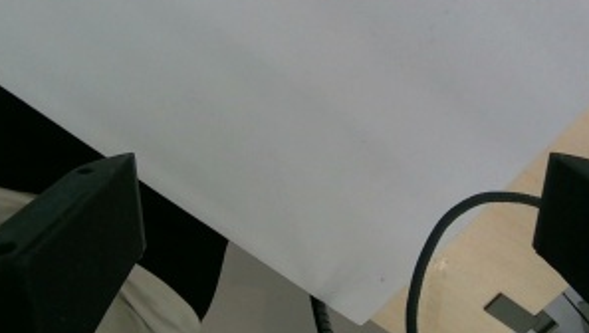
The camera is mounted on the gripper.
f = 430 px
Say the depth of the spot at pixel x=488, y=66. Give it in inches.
11.4

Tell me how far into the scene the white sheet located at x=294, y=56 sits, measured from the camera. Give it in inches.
11.5

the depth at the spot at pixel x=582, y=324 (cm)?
114.5

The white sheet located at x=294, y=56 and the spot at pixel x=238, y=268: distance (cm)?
96.8

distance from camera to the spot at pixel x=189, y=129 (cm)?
31.4

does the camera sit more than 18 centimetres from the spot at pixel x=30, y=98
Yep.

